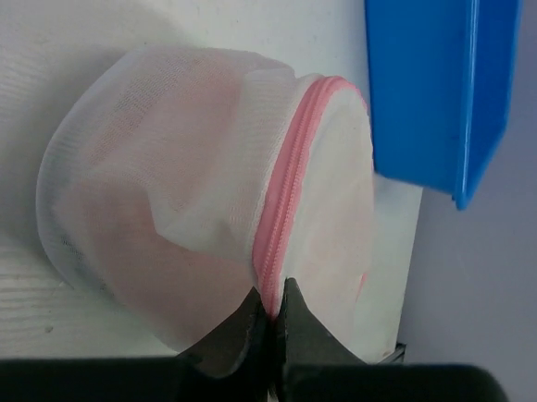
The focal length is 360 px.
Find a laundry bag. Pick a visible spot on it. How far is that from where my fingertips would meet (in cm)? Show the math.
Where the fingertips would meet: at (282, 284), depth ≈ 14.8 cm
Laundry bag: at (206, 175), depth ≈ 12.9 cm
Forward = object depth - fingertip depth = 12.9 - 14.8 = -1.9 cm
Right of the fingertips ≈ -2.6 cm
Down from the fingertips ≈ -4.2 cm
Straight-line distance = √(forward² + right² + down²) = √((-1.9)² + (-2.6)² + (-4.2)²) = 5.3 cm
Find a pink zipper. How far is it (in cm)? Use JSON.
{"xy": [282, 196], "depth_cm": 10.4}
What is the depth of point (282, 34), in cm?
30.5
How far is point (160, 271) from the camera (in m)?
0.155
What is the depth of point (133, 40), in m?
0.200
